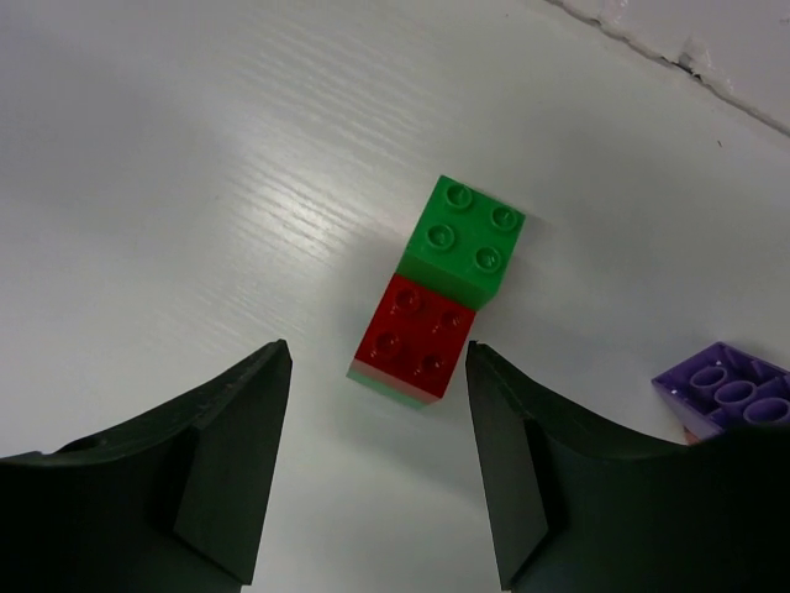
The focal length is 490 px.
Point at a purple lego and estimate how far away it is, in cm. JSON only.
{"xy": [720, 389], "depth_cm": 16.9}
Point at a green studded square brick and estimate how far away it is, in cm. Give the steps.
Location: (462, 243)
Opposite edges: (440, 293), (486, 195)
Span in pixels = sqrt((486 - 440)**2 + (293 - 195)**2) = 108 px
Actual span ~ 3.5 cm
Distance from the camera = focal length * actual span / span in pixels = 490 * 3.5 / 108 = 15.9 cm
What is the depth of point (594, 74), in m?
0.179
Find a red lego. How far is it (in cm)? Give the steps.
Location: (417, 330)
Opposite edges: (370, 322), (456, 359)
Span in pixels = sqrt((456 - 370)**2 + (359 - 322)**2) = 94 px
Actual span ~ 3.2 cm
Distance from the camera = focal length * actual span / span in pixels = 490 * 3.2 / 94 = 16.7 cm
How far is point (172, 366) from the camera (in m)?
0.208
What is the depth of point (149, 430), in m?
0.083
